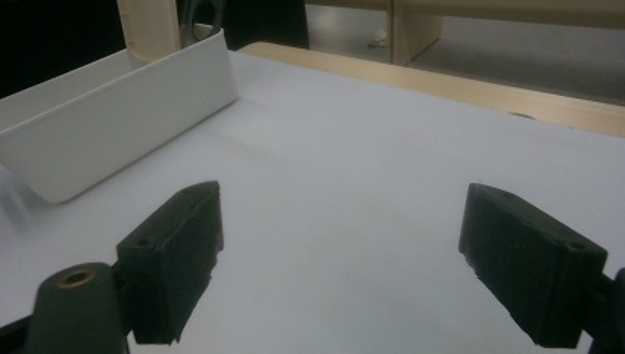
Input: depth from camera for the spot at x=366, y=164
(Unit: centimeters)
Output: 32.0 centimeters
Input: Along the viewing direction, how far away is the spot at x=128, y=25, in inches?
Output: 16.0 inches
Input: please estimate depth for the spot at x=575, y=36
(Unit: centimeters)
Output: 187.9 centimeters
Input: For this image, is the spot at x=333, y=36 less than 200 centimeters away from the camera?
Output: no
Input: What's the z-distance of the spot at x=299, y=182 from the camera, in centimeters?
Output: 31.5 centimeters
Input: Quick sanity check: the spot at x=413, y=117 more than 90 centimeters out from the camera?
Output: no
